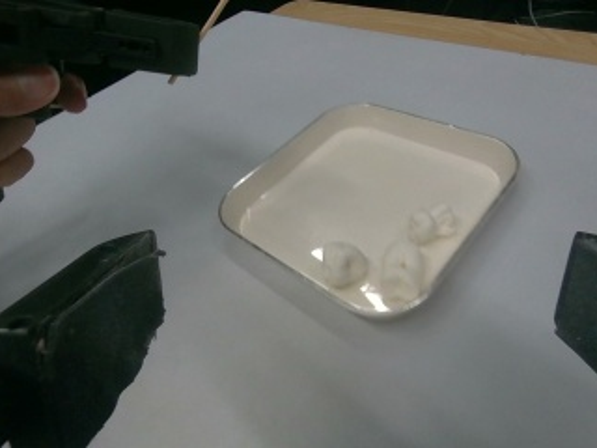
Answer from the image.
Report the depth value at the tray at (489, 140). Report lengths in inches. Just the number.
9.9
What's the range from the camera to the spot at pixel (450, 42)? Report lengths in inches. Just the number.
16.8
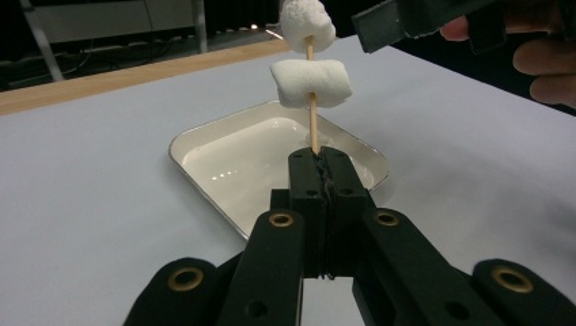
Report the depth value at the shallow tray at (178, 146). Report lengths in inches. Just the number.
10.1
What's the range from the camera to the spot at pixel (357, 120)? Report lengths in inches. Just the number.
13.6
